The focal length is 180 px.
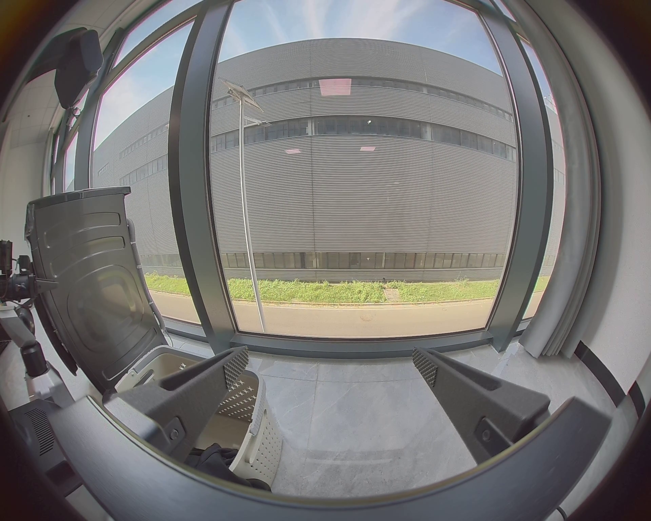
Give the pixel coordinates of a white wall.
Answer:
(610, 305)

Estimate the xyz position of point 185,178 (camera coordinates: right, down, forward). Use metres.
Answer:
(-0.531, -0.311, 0.520)

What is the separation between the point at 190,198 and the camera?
1.840ft

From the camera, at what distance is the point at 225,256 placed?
759mm

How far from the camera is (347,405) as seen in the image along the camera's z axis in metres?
0.537

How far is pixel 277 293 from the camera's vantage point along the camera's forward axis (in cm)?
80.1

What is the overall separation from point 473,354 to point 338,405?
0.718 m

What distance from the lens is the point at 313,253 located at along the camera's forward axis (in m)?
0.727

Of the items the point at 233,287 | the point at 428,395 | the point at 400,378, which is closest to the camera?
the point at 428,395

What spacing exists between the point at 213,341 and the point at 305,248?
62.6 centimetres

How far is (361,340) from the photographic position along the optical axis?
817 millimetres

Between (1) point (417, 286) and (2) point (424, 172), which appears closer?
(2) point (424, 172)

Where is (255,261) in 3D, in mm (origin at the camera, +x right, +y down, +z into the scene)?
(-313, 2, 756)

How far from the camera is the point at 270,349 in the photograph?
2.615 feet

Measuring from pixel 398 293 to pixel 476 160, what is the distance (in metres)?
0.693

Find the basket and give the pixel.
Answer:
(261, 433)

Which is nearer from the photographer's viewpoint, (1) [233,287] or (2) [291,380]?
(2) [291,380]

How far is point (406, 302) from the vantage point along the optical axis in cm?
77.6

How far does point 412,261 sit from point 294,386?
720 mm
